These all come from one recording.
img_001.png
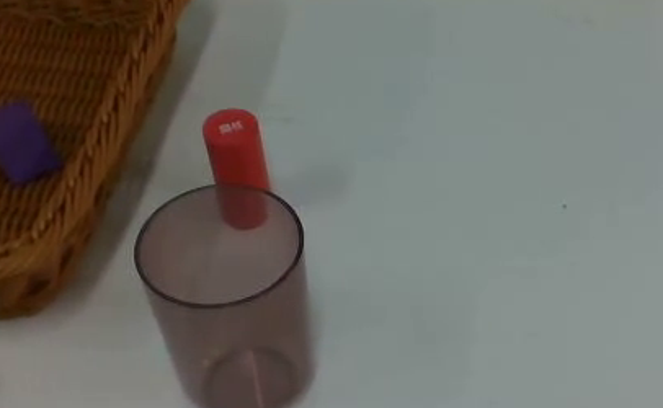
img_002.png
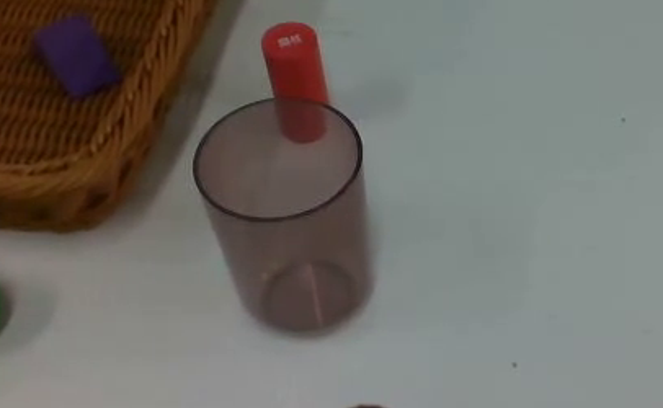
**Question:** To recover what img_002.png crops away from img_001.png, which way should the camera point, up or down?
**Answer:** up

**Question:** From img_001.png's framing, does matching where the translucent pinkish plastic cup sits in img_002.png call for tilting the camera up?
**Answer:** no

